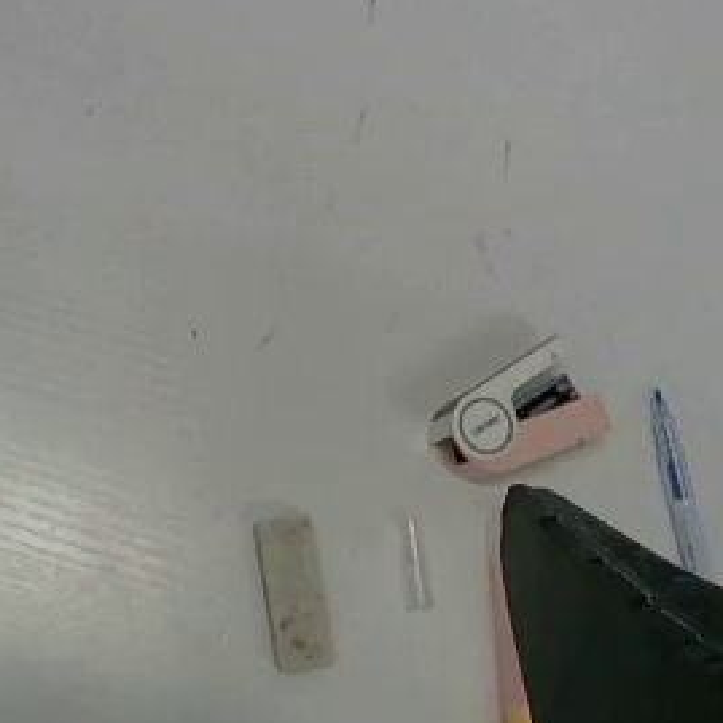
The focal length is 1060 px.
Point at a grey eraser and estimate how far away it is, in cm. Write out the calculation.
Location: (302, 646)
Edge pixels: (282, 519), (306, 668)
Span in pixels = √((306 - 282)² + (668 - 519)²) = 151 px
True span ≈ 5.3 cm
Distance = focal length · true span / span in pixels = 1060 · 5.3 / 151 = 37.2 cm
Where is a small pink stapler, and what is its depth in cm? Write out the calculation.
Location: (525, 415)
Edge pixels: (488, 380), (538, 460)
Span in pixels = √((538 - 488)² + (460 - 380)²) = 94 px
True span ≈ 3.5 cm
Distance = focal length · true span / span in pixels = 1060 · 3.5 / 94 = 39.5 cm
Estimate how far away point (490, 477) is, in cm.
40.7
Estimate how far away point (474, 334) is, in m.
0.423
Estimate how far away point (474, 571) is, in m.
0.400
